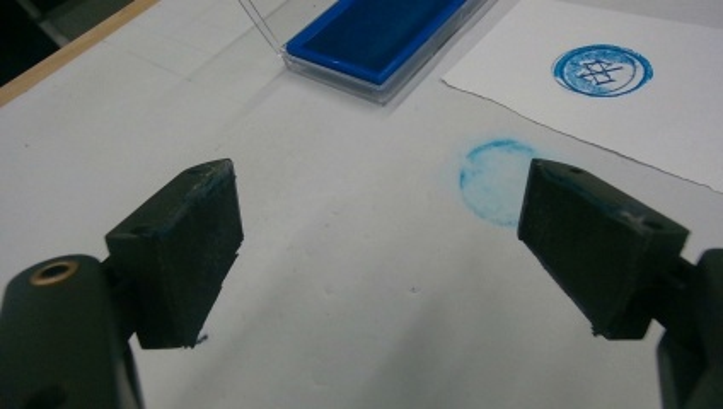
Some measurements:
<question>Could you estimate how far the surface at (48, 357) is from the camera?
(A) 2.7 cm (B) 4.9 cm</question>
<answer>B</answer>
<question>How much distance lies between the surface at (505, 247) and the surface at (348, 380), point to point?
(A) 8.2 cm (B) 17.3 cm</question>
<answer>A</answer>
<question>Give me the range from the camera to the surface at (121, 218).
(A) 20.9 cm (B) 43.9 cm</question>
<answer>A</answer>
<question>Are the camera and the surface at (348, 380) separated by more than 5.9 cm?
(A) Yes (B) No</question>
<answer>A</answer>
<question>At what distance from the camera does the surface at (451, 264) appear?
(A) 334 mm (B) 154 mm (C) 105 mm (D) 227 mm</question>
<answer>B</answer>
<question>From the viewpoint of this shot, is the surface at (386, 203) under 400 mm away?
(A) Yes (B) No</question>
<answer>A</answer>
